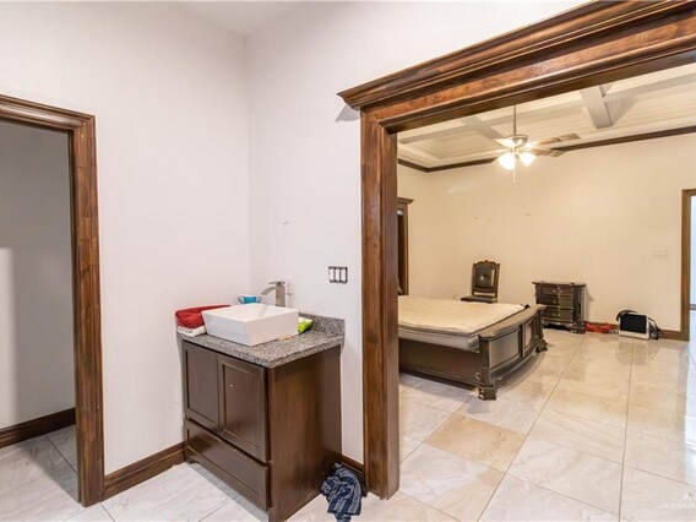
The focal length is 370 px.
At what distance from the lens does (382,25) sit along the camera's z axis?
2075 mm

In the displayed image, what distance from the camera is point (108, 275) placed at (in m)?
2.12

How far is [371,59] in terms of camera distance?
2132 mm

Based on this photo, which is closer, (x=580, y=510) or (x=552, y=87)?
(x=552, y=87)

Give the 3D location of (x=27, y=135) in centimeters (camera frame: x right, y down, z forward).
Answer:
(-245, -96, 274)

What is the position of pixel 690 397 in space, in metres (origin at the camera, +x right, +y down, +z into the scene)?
(3.17, 1.27, 3.55)

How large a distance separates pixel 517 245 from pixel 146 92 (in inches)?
255

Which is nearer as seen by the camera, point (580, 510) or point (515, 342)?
point (580, 510)

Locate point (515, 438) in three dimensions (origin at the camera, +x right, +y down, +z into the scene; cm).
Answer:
(127, 135, 288)

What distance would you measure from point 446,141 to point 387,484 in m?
5.71

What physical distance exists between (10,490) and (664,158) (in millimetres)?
8118

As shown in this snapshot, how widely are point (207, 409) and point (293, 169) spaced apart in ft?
5.41

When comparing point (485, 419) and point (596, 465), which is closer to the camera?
point (596, 465)

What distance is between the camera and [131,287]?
2.23m

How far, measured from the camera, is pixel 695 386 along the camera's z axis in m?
3.81

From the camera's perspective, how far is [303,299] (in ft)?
8.23

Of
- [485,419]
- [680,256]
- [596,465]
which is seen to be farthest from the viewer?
[680,256]

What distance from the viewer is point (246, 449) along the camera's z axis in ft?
6.63

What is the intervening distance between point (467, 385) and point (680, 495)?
1857 mm

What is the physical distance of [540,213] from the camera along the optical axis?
263 inches

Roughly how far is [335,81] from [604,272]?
19.4 ft

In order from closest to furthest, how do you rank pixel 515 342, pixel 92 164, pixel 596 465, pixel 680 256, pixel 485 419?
pixel 92 164
pixel 596 465
pixel 485 419
pixel 515 342
pixel 680 256

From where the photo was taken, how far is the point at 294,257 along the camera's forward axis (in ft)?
8.32
